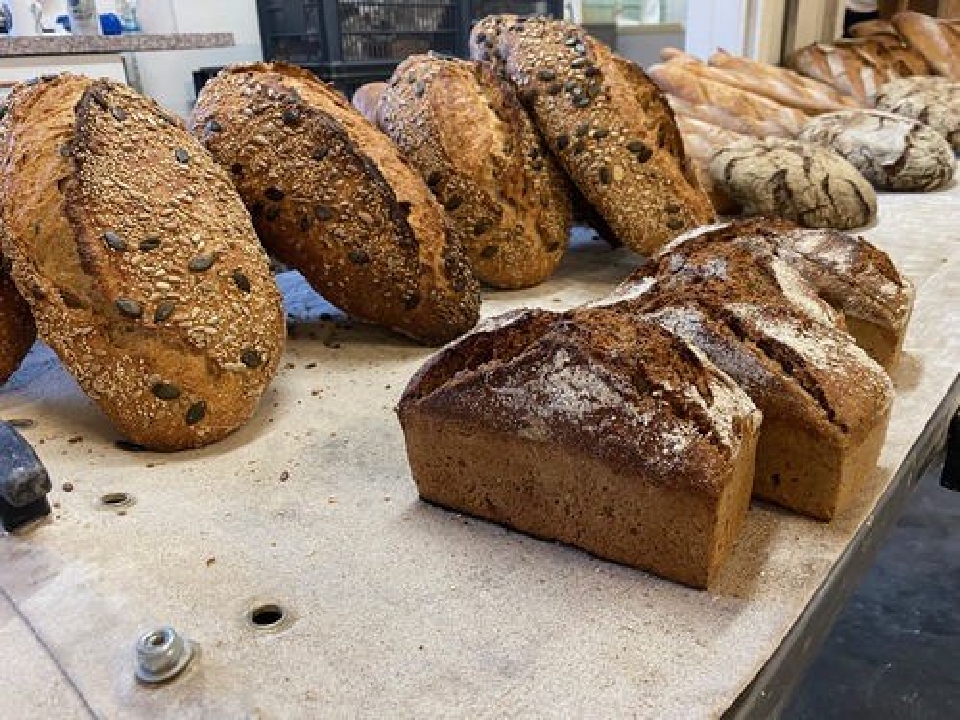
- the loaf of bread at (588, 436) depth: 623 mm
- the spot at pixel (824, 548) distance from viewpoint: 645 mm
- closer to viewer the spot at pixel (436, 555) vs the spot at pixel (920, 360): the spot at pixel (436, 555)
- distance camera to the spot at pixel (283, 189): 888 mm
- distance between the spot at pixel (283, 189) and the loaf of bread at (588, 436): 365 mm
- the spot at pixel (436, 555) / the spot at pixel (920, 360) distance: 396 mm
